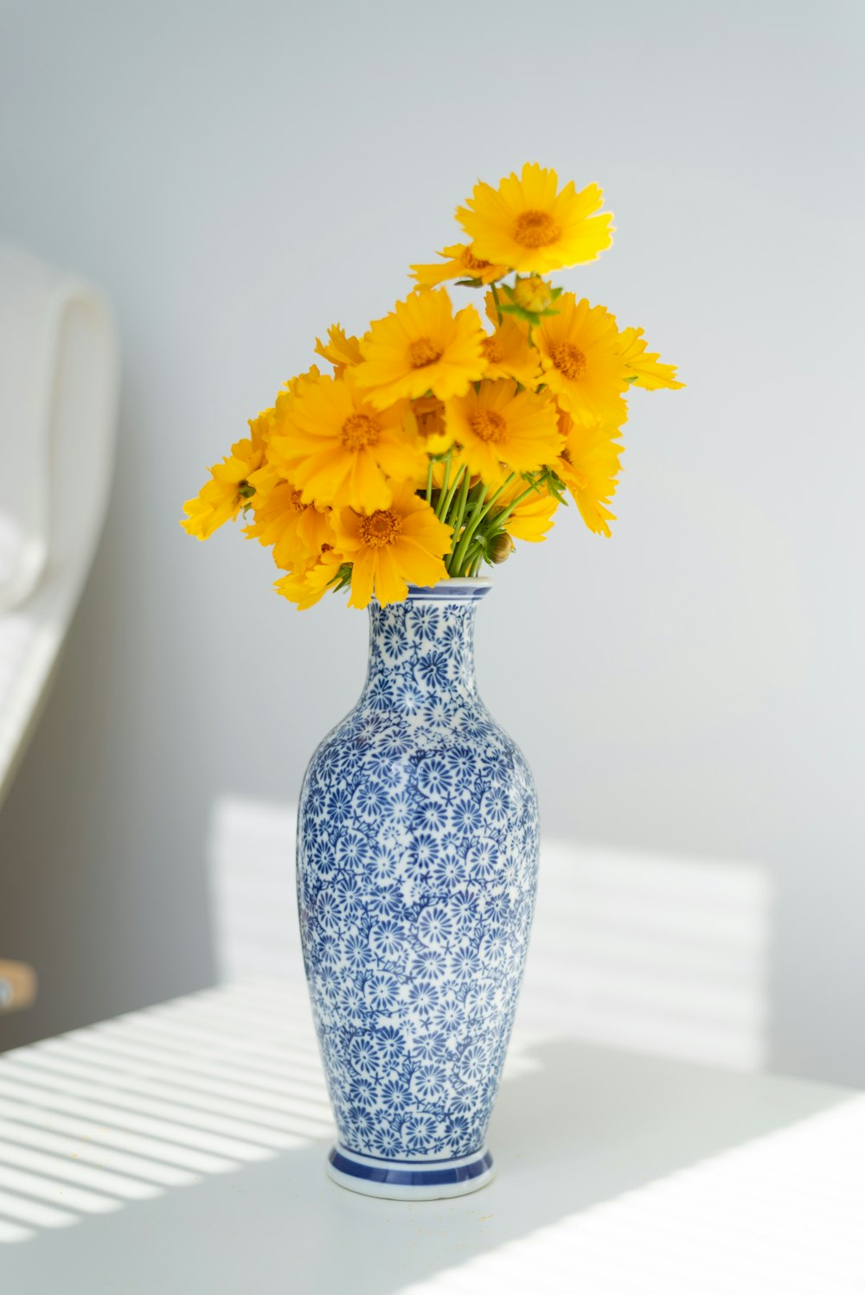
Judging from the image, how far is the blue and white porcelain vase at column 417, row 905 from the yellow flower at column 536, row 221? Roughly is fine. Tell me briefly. Looks like 11 in.
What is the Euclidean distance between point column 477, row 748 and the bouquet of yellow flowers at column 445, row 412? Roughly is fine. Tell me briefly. ~6 in
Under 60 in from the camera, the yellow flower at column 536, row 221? Yes
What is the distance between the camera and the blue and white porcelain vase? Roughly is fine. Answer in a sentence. It's 32 in away.
